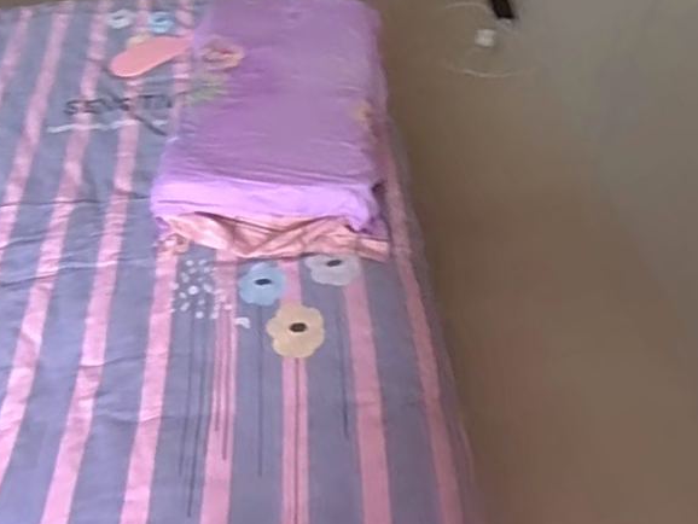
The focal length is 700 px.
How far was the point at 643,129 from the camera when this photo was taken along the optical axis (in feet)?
6.033

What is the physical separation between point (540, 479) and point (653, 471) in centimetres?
30.8

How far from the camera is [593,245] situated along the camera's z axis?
2.011 m

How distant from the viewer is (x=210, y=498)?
843mm

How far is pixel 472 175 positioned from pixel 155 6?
1044 mm

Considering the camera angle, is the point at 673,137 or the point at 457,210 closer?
the point at 673,137

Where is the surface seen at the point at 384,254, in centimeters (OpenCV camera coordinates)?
(5.4, -1.3, 108.1)

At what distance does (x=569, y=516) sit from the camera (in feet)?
6.652

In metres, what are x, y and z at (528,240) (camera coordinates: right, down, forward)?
(0.527, -0.064, 2.087)

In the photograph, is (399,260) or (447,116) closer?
(399,260)

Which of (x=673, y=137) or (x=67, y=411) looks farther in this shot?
(x=673, y=137)

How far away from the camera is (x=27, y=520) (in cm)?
83.4

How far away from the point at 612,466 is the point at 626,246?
2.001ft

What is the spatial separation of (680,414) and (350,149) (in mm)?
1316

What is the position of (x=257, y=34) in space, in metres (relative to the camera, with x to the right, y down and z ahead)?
(-0.171, -0.427, 1.292)

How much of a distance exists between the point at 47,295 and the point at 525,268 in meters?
1.446

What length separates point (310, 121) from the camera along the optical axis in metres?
1.139

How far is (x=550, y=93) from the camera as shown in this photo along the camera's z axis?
2.053 meters

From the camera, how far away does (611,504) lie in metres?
1.981

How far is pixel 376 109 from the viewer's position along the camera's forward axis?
123.6cm

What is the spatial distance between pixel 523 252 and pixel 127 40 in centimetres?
126.1

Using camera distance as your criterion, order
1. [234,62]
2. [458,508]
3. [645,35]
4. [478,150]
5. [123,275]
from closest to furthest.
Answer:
1. [458,508]
2. [123,275]
3. [234,62]
4. [645,35]
5. [478,150]

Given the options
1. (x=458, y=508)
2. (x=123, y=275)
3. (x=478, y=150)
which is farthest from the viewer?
(x=478, y=150)
